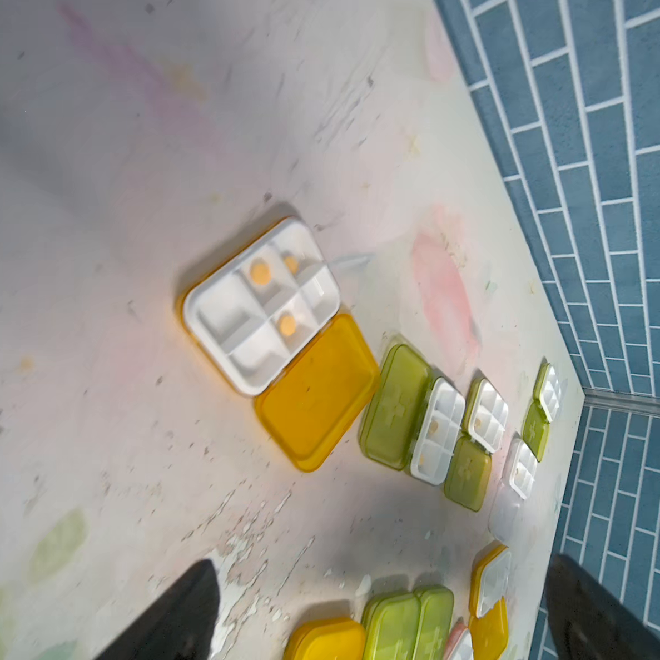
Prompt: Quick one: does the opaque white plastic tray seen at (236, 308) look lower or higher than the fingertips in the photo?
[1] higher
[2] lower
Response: 1

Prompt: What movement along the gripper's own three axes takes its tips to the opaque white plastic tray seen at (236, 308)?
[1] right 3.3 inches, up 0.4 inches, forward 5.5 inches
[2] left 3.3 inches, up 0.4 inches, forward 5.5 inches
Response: 2

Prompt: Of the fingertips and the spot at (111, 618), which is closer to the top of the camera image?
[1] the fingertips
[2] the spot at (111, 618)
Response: 1

